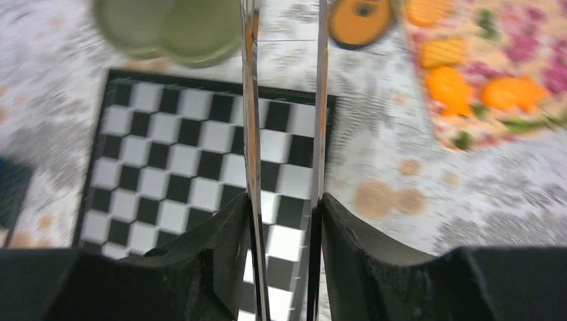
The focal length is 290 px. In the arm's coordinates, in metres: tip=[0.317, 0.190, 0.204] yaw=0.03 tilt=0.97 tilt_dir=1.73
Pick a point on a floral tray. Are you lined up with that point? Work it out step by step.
Floral tray: at (489, 45)
Going straight down, the gripper lands at: (318, 192)
Offset right in the picture ~ 0.192 m
Offset up in the picture ~ 0.161 m
Picture right, in the arm's axes = (cos(yaw), sin(yaw)) = (cos(0.03), sin(0.03)) = (1.000, 0.030)
Picture up, in the arm's axes = (-sin(yaw), cos(yaw)) = (-0.030, 1.000)
Move = offset right * picture right + offset up * picture up = 0.192 * (1.000, 0.030) + 0.161 * (-0.030, 1.000) = (0.187, 0.167) m
New position = tip + move = (0.317, 0.190) + (0.187, 0.167) = (0.504, 0.357) m
Length of the move = sqrt(0.187**2 + 0.167**2) = 0.251 m
Lined up (within 0.02 m)? 0.251 >= 0.02, so no
